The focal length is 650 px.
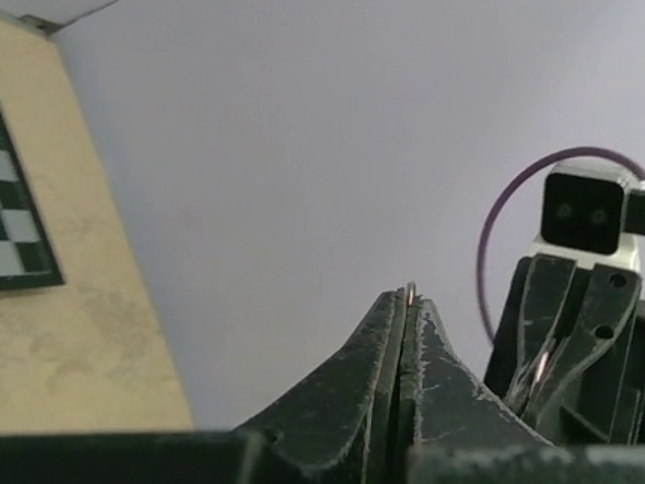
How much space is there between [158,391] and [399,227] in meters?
0.359

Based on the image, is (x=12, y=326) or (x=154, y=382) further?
(x=154, y=382)

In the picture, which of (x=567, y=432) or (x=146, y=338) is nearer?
(x=567, y=432)

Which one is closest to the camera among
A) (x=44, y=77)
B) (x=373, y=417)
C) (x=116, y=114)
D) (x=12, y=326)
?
(x=373, y=417)

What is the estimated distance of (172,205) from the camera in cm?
94.9

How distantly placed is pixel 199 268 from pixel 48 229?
0.645 feet

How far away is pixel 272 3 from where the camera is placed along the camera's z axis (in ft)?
3.011

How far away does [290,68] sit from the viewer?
35.62 inches

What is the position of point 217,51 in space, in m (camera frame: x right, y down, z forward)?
(-0.145, -0.271, 0.944)

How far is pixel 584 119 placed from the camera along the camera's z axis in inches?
30.23

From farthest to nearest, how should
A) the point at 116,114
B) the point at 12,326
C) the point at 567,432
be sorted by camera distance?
1. the point at 116,114
2. the point at 12,326
3. the point at 567,432

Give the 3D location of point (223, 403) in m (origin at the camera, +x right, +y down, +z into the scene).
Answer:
(-0.125, 0.212, 0.905)

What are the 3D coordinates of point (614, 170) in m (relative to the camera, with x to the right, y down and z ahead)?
(0.150, -0.036, 0.311)

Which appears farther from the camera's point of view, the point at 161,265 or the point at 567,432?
the point at 161,265

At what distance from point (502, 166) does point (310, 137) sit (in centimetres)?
26.5

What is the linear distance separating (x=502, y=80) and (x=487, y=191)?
0.483 feet

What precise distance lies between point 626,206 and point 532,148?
0.508 metres

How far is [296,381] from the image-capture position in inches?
34.62

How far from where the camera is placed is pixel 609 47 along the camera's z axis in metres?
0.760

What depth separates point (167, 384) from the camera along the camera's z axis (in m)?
0.870

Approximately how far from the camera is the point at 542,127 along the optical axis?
2.576 feet

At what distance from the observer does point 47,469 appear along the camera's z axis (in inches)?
1.44

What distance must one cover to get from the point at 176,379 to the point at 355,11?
1.778 feet
